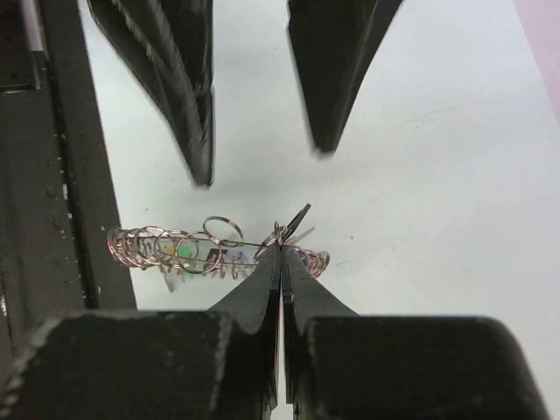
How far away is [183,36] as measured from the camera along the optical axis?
0.102 m

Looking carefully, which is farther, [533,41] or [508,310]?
[533,41]

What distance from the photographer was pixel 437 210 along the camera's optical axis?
471 millimetres

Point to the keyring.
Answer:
(178, 249)

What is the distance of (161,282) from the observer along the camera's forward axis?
0.346 metres

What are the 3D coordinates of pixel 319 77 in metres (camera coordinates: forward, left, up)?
(0.140, -0.015, 0.055)

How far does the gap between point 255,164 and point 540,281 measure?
455mm

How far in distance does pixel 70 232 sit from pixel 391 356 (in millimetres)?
363

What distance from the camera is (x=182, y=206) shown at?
366 mm

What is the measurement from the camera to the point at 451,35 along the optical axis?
546 mm

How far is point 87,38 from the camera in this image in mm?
369

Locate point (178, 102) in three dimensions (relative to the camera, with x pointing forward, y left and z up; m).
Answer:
(0.115, 0.035, 0.037)

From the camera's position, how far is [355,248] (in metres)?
0.421

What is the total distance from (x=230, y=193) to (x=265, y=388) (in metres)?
0.326

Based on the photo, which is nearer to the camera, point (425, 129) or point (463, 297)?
point (463, 297)

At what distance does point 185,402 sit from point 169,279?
34.1cm

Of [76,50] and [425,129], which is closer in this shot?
[76,50]

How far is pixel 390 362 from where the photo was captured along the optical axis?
0.031 meters
